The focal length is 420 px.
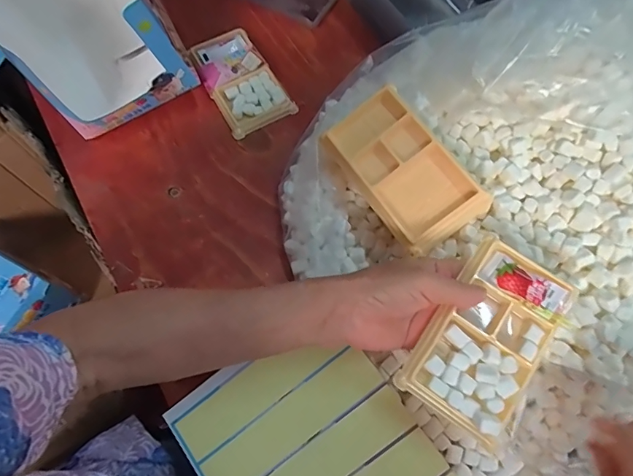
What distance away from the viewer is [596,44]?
34.4 cm

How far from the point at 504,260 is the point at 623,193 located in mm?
125

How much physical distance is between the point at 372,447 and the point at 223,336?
159 mm

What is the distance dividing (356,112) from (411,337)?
199 millimetres

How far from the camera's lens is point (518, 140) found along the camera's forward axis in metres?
0.375

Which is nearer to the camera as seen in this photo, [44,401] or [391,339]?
[44,401]

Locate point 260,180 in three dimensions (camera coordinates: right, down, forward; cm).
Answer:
(-6.1, -6.2, 45.8)

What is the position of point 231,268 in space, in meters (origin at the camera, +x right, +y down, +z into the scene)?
(-0.086, 0.031, 0.428)

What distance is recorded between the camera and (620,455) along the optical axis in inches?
9.64

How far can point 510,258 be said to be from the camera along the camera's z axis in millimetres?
319

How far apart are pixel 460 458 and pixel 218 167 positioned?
1.188 feet

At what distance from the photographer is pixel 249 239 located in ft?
1.435

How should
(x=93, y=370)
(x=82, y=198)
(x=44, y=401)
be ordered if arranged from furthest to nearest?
1. (x=82, y=198)
2. (x=93, y=370)
3. (x=44, y=401)

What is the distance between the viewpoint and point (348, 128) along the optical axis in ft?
1.232

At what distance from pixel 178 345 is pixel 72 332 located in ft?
0.244

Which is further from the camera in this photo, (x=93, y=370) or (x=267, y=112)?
(x=267, y=112)

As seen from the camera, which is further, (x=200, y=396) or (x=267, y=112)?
(x=267, y=112)

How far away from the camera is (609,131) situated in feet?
1.160

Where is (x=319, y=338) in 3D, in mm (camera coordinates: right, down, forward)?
(2, 71, 300)

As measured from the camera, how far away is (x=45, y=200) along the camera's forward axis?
71.2cm

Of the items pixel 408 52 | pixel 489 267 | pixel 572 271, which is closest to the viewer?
pixel 489 267

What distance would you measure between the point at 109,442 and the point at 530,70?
1.719ft

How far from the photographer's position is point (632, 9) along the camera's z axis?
322 millimetres
